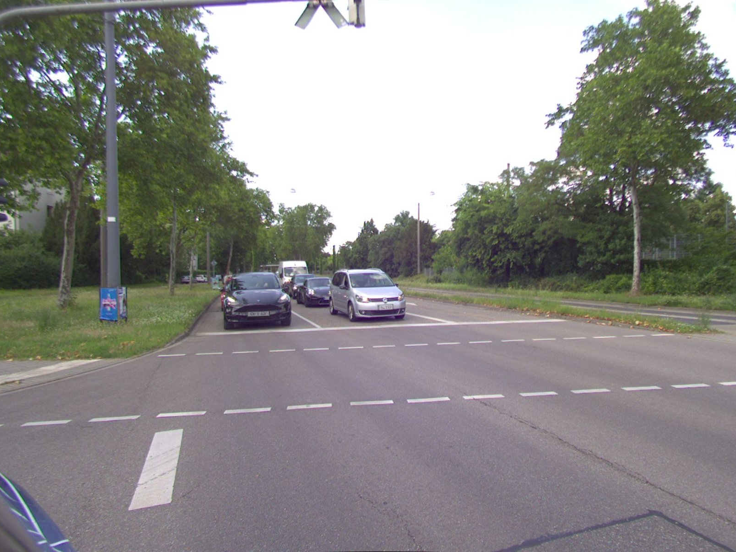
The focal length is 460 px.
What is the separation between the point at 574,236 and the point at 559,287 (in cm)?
392

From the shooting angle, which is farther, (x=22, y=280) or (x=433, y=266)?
(x=433, y=266)

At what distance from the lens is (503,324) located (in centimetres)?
1269

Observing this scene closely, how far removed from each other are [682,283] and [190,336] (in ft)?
83.7

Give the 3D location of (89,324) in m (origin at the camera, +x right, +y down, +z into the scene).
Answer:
(-8.35, 1.40, 14.18)

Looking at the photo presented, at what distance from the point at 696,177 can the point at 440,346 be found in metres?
29.7

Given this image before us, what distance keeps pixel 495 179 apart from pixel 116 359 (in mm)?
34110

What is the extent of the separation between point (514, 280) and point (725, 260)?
14.0 meters

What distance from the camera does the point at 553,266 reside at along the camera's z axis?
34.3 meters

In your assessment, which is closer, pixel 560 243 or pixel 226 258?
pixel 560 243

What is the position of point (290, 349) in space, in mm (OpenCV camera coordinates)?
(-1575, 1458, 9479)

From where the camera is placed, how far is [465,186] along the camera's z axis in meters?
37.2

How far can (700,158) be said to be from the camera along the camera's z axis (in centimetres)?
2399

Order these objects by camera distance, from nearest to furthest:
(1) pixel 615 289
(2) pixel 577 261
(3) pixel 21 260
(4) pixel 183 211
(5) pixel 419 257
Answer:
(1) pixel 615 289 → (2) pixel 577 261 → (4) pixel 183 211 → (3) pixel 21 260 → (5) pixel 419 257

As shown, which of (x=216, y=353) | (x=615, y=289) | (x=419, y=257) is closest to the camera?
(x=216, y=353)

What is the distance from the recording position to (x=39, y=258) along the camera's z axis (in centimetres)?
4104

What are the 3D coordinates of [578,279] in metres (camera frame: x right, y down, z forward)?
(14.46, 0.27, 30.85)

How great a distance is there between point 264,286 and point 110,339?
494cm

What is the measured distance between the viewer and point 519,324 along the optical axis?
41.5ft

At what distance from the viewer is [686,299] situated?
2003 cm

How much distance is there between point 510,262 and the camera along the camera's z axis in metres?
35.4

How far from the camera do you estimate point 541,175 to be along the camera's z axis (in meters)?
29.6

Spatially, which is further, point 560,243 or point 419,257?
point 419,257
